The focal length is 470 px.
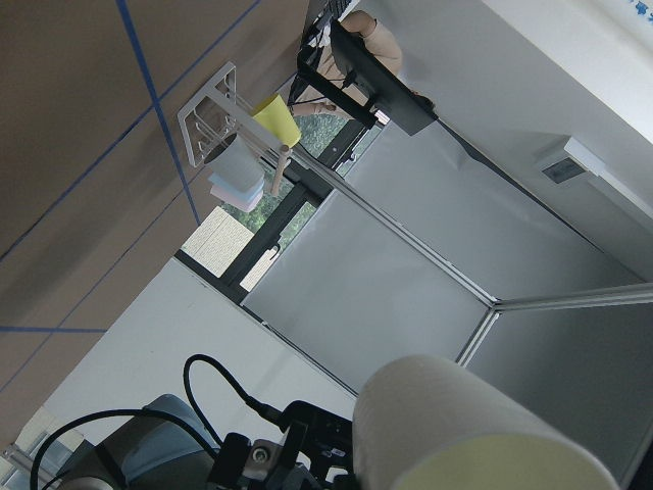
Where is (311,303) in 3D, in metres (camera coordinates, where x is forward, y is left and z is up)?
(2.763, 0.089, -0.325)

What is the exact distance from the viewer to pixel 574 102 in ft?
7.712

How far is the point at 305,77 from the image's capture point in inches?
51.43

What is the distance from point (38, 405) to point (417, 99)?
1218mm

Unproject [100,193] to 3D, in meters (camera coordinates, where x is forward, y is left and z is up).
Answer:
(0.710, 0.339, 0.081)

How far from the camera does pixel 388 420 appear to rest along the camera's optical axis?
17.4 cm

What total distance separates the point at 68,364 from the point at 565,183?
2663 millimetres

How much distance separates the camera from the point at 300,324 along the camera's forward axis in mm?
2731

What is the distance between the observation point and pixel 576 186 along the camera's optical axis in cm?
284.1

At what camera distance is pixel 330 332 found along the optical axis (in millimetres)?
2753

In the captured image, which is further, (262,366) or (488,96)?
(488,96)

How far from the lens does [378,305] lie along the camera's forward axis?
2.833 m

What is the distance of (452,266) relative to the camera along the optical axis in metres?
1.545

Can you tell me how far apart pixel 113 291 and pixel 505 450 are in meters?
1.106

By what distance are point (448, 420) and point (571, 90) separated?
2577 mm

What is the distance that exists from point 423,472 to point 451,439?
0.020 m

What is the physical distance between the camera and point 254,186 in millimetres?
818

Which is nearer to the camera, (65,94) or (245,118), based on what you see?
(65,94)

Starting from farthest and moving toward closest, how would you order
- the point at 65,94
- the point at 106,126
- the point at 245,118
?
the point at 245,118 → the point at 106,126 → the point at 65,94

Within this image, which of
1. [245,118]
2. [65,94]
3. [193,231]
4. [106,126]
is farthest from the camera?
[193,231]

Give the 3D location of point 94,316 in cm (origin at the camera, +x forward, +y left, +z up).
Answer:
(112.6, 55.2, -16.4)

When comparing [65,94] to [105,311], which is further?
[105,311]

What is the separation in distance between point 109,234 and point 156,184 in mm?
123
